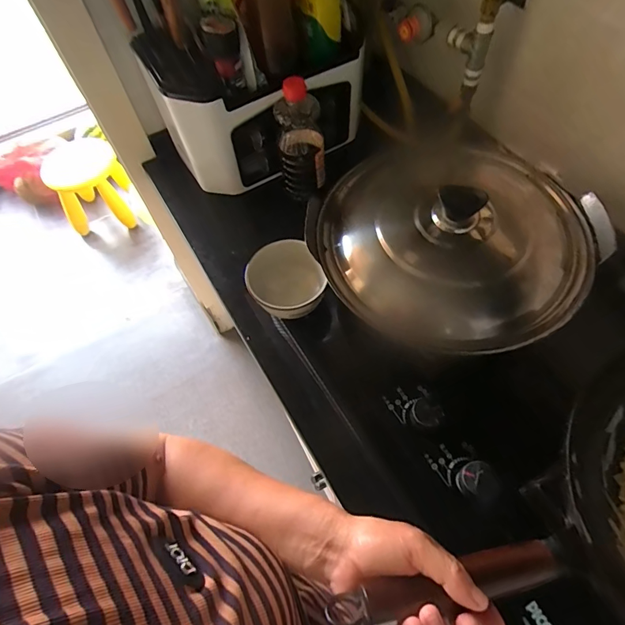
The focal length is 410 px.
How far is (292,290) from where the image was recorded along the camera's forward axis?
2.200 feet

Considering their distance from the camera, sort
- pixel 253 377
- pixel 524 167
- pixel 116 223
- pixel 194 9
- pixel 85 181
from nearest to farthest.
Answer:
pixel 524 167 < pixel 194 9 < pixel 253 377 < pixel 85 181 < pixel 116 223

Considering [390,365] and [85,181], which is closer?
[390,365]

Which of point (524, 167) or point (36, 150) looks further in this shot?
point (36, 150)

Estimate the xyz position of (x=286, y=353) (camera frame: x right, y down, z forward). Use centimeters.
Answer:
(-3.9, 6.3, 62.1)

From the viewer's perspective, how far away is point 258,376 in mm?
1352

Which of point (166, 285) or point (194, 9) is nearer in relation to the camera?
point (194, 9)

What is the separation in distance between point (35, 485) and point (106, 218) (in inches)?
68.74

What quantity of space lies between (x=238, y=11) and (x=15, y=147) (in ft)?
5.419

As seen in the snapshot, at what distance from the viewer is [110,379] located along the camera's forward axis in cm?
147.0

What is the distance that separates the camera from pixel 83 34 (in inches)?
25.43

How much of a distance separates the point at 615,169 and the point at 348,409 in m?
0.592

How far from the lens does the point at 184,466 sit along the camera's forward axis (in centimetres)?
35.9

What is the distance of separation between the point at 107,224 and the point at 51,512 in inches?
69.20

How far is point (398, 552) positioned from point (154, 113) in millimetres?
893

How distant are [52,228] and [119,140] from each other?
1169 mm

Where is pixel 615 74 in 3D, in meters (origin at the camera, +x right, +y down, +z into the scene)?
(0.433, -0.341, 0.585)

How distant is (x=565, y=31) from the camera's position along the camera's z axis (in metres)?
0.599

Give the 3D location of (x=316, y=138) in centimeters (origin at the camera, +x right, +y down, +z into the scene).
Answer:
(0.7, -29.1, 68.6)

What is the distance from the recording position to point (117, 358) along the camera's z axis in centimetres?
154.1

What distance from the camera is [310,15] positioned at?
617mm

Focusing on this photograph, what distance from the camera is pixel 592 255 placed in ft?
1.667

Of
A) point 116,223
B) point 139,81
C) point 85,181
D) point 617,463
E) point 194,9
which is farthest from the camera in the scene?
point 116,223
